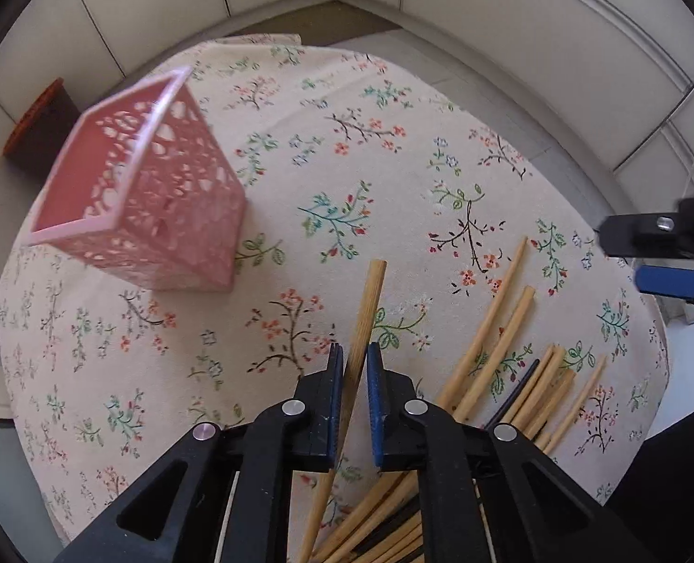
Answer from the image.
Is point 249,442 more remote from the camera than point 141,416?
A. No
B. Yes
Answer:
A
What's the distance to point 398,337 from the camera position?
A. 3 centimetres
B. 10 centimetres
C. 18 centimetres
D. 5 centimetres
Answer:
C
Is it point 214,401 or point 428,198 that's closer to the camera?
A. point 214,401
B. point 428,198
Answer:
A
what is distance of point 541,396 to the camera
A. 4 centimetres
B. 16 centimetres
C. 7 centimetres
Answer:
B
